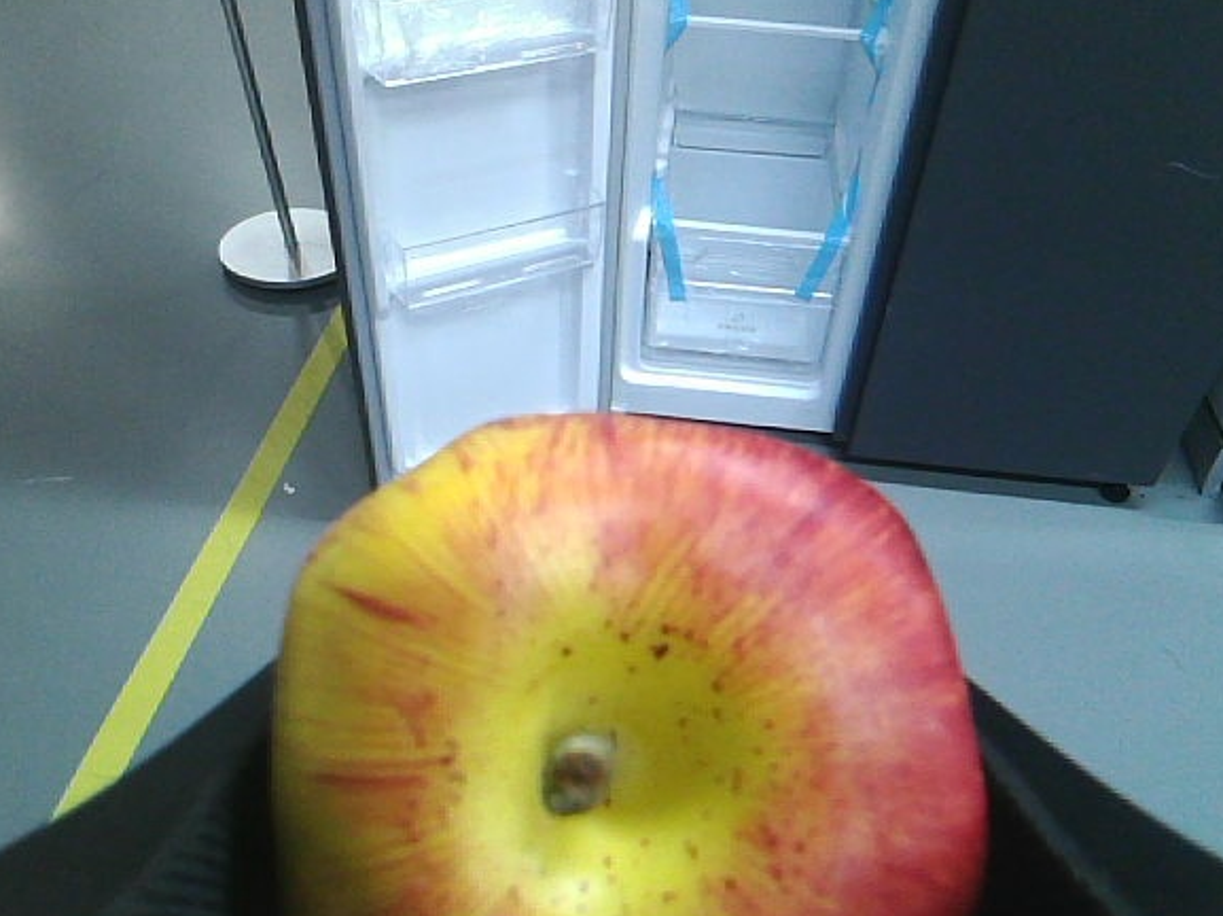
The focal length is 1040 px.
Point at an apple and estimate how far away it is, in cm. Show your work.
Location: (624, 721)
Opposite edges: (276, 711), (969, 711)
Size in the image = 969 - 276 = 693 px
Physical size ≈ 6.1 cm
Depth = focal length · physical size / size in the image = 1040 · 6.1 / 693 = 9.2 cm
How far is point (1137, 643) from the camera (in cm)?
144.7
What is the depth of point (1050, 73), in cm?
122.6
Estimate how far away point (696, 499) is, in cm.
9.6
